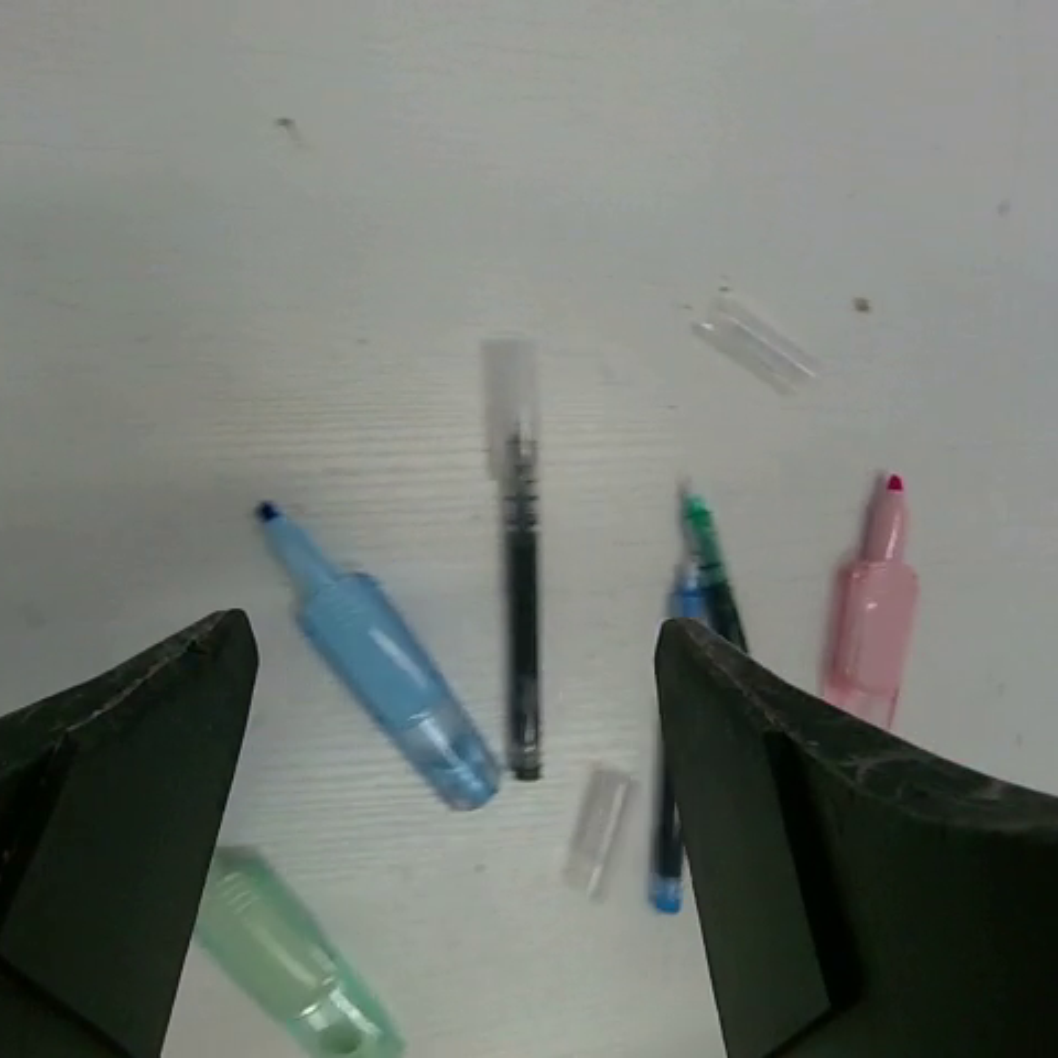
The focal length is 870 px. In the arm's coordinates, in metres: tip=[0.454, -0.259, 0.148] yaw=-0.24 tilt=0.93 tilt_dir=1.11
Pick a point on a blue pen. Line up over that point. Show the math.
Blue pen: at (349, 618)
Where the gripper would land: (359, 598)
Gap right in the picture ≈ -0.003 m
Gap up in the picture ≈ -0.006 m
Picture right, in the arm's axes = (cos(yaw), sin(yaw)) = (cos(-0.24), sin(-0.24)) = (0.971, -0.238)
Picture up, in the arm's axes = (-sin(yaw), cos(yaw)) = (0.238, 0.971)
Move = gap right × picture right + gap up × picture up = -0.003 × (0.971, -0.238) + (-0.006) × (0.238, 0.971) = (-0.004, -0.005) m
Target = tip + move = (0.454, -0.259) + (-0.004, -0.005) = (0.450, -0.264) m
Length of the move = √((-0.004)² + (-0.005)²) = 0.006 m
Lined up to begin with (within 0.02 m)? 0.006 < 0.02, so yes
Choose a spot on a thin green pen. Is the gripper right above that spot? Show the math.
Thin green pen: at (715, 574)
Where the gripper would land: (359, 598)
Gap right in the picture ≈ 0.121 m
Gap up in the picture ≈ 0.006 m
Picture right, in the arm's axes = (cos(yaw), sin(yaw)) = (cos(-0.24), sin(-0.24)) = (0.971, -0.238)
Picture up, in the arm's axes = (-sin(yaw), cos(yaw)) = (0.238, 0.971)
Move = gap right × picture right + gap up × picture up = 0.121 × (0.971, -0.238) + 0.006 × (0.238, 0.971) = (0.119, -0.023) m
Target = tip + move = (0.454, -0.259) + (0.119, -0.023) = (0.573, -0.282) m
Length of the move = √(0.119² + (-0.023)²) = 0.121 m
Lined up (within 0.02 m)? 0.121 ≥ 0.02, so no
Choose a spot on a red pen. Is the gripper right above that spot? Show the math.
Red pen: at (878, 583)
Where the gripper would land: (359, 598)
Gap right in the picture ≈ 0.182 m
Gap up in the picture ≈ 0.002 m
Picture right, in the arm's axes = (cos(yaw), sin(yaw)) = (cos(-0.24), sin(-0.24)) = (0.971, -0.238)
Picture up, in the arm's axes = (-sin(yaw), cos(yaw)) = (0.238, 0.971)
Move = gap right × picture right + gap up × picture up = 0.182 × (0.971, -0.238) + 0.002 × (0.238, 0.971) = (0.177, -0.041) m
Target = tip + move = (0.454, -0.259) + (0.177, -0.041) = (0.631, -0.300) m
Length of the move = √(0.177² + (-0.041)²) = 0.182 m
Lined up (within 0.02 m)? 0.182 ≥ 0.02, so no
